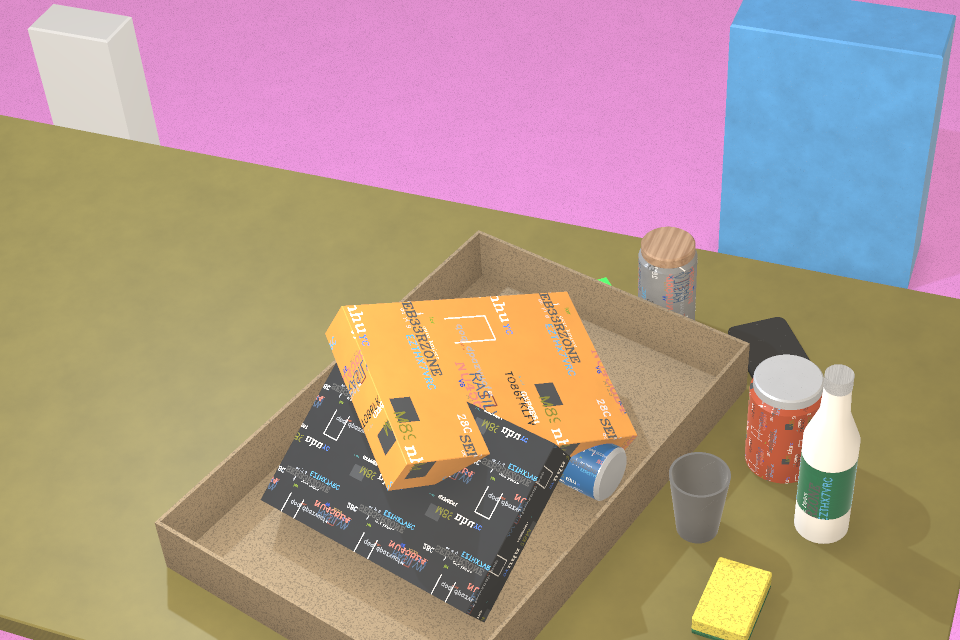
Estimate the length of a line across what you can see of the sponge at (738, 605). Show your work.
Real span ≈ 6.3 cm
Opposite edges: (704, 591), (759, 614)
Apparent span = √((759 − 704)² + (614 − 591)²) = 60 px
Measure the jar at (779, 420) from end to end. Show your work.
Real span ≈ 14.8 cm
Opposite edges: (769, 480), (792, 355)
Apparent span = √((792 − 769)² + (480 − 355)²) = 127 px
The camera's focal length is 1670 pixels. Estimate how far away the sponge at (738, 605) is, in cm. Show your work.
Distance = focal length × real span / apparent span = 1670 × 6.3 / 60 = 175.3 cm
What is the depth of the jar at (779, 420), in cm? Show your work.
Distance = focal length × real span / apparent span = 1670 × 14.8 / 127 = 194.6 cm
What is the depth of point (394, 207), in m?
2.34
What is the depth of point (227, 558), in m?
1.88
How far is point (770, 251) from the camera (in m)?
3.47
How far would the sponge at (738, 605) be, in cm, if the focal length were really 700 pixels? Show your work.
Distance = focal length × real span / apparent span = 700 × 6.3 / 60 = 73.5 cm
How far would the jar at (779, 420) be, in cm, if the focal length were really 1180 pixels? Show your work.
Distance = focal length × real span / apparent span = 1180 × 14.8 / 127 = 137.5 cm
